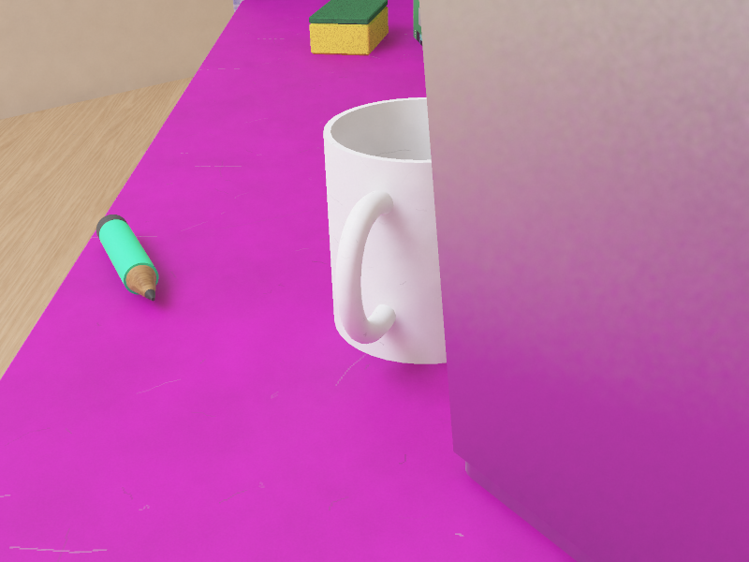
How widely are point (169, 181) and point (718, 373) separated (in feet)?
1.483

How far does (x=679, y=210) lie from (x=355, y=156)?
0.606 feet

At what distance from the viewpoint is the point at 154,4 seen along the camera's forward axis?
382.6 cm

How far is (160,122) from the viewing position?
3.502 meters

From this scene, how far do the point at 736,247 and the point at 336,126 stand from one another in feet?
0.793

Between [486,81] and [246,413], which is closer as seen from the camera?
[486,81]

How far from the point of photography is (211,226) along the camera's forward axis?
0.541m

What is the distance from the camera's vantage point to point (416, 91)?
0.767 metres

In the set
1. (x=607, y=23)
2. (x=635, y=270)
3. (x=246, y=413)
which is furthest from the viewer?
(x=246, y=413)

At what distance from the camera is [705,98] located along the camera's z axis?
0.191 metres

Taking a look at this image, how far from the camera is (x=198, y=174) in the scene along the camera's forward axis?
24.19 inches

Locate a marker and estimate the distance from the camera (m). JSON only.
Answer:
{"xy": [127, 256], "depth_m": 0.470}

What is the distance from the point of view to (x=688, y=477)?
23.9 cm

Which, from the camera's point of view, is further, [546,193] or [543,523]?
[543,523]

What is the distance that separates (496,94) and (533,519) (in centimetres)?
14.6

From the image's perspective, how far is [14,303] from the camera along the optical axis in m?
2.281

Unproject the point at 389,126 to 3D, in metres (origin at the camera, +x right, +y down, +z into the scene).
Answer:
(0.007, -0.072, 0.438)

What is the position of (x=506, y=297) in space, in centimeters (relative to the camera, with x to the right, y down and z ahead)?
(3.9, 0.5, 27.5)
